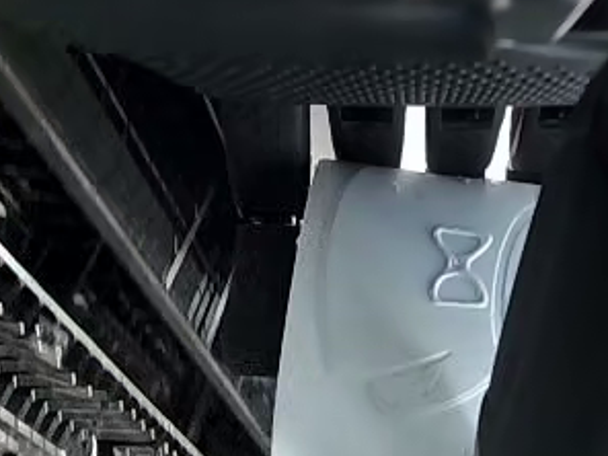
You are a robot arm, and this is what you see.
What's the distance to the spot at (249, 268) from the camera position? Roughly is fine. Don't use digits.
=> thirteen centimetres
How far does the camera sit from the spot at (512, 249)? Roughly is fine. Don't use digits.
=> ten centimetres
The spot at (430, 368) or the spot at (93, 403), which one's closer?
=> the spot at (430, 368)
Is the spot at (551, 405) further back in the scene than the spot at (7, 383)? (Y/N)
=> N
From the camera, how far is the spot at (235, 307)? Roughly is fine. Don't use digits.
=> thirteen centimetres
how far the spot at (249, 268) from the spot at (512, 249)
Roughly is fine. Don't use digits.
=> six centimetres
